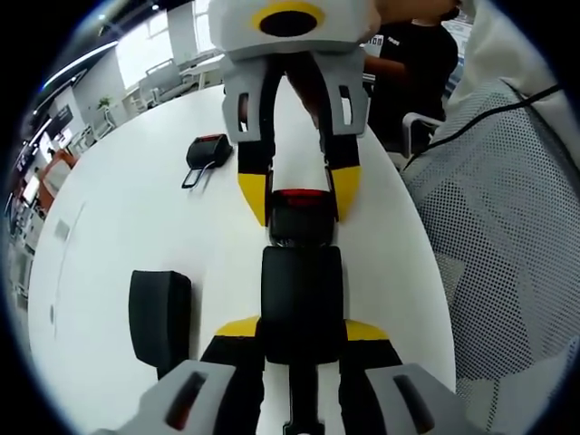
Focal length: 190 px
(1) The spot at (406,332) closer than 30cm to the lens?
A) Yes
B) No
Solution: A
